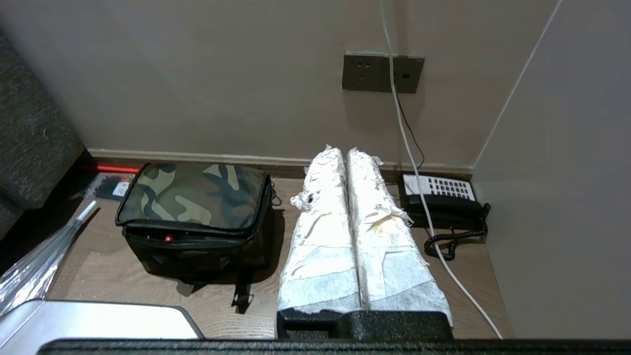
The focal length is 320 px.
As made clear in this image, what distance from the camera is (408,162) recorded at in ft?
3.140

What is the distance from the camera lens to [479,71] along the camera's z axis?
0.727m

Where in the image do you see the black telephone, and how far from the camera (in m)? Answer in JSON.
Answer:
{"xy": [443, 199], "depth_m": 0.875}

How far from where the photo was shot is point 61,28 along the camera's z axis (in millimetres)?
712

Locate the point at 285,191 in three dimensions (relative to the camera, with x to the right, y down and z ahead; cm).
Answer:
(-9.5, 3.6, 98.0)

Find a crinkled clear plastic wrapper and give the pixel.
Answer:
(34, 268)

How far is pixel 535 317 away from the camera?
646 mm

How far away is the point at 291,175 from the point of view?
1009 mm

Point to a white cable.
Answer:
(407, 148)

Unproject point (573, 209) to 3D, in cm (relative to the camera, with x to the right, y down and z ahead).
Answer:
(45.3, 5.2, 55.5)

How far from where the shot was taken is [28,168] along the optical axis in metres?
0.773

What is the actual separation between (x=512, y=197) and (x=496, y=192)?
0.254 ft

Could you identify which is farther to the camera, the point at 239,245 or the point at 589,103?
the point at 239,245

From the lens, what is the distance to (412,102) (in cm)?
80.0

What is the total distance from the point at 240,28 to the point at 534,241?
0.771 m

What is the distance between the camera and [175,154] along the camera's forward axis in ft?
3.248

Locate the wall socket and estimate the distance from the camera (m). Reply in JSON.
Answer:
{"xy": [381, 73], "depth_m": 0.740}

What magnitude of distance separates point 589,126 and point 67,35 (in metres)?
1.075

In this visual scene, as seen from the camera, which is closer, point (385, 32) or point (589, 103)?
point (589, 103)

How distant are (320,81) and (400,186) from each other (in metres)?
0.402

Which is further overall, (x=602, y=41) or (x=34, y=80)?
(x=34, y=80)
